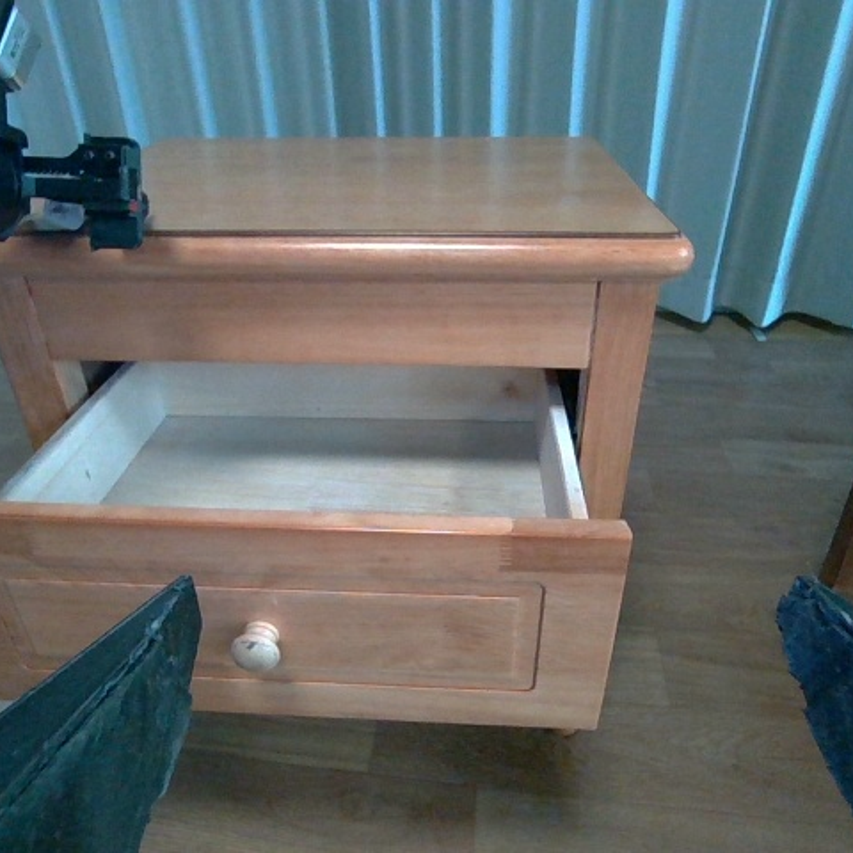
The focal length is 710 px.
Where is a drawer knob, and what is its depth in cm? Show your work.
Position in the image: (255, 649)
Opposite edges: (255, 622), (255, 670)
Apparent size = 670 − 622 = 48 px
Real size ≈ 2.4 cm
Distance = focal length × real size / apparent size = 710 × 2.4 / 48 = 35.5 cm
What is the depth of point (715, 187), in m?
1.352
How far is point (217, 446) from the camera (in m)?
0.596
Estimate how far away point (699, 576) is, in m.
0.874
